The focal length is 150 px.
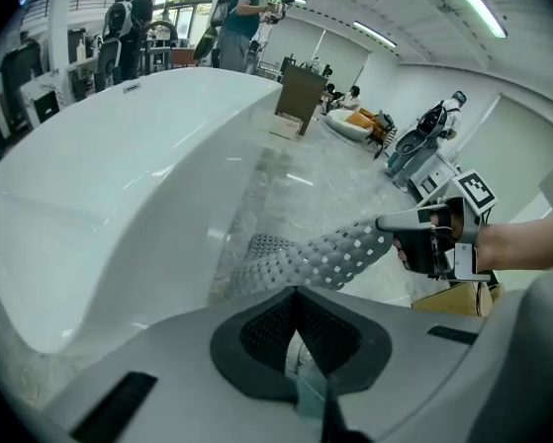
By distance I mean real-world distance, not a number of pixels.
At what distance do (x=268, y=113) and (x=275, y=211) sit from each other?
1.983 feet

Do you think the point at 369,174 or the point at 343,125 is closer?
the point at 369,174

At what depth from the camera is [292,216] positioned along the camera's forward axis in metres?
0.941

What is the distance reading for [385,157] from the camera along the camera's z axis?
2.705 metres

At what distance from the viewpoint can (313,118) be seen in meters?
2.495

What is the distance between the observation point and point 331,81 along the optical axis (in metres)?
3.889

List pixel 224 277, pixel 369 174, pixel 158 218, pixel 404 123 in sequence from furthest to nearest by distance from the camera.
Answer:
pixel 404 123 → pixel 369 174 → pixel 224 277 → pixel 158 218

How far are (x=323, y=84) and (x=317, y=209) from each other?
145.4cm

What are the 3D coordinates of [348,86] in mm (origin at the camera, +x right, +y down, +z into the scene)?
(2482, -4880, 3834)

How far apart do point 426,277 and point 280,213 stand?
1.508 m

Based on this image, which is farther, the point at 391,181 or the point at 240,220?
the point at 391,181

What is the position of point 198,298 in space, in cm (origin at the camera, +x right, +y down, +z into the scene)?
(-26.3, 25.5, 44.8)

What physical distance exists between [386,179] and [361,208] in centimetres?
124.3

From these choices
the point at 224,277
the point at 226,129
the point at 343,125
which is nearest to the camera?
the point at 226,129

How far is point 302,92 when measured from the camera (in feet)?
4.433

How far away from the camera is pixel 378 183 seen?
1.690 m

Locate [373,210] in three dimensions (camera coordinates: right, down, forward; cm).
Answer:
(93.9, -10.7, 127.6)

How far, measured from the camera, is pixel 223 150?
0.328 m

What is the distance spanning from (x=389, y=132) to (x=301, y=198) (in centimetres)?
315.6

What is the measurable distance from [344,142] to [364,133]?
0.658 meters

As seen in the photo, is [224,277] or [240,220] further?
[240,220]

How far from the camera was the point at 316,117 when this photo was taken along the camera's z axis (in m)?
2.668

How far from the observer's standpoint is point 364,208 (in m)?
1.246
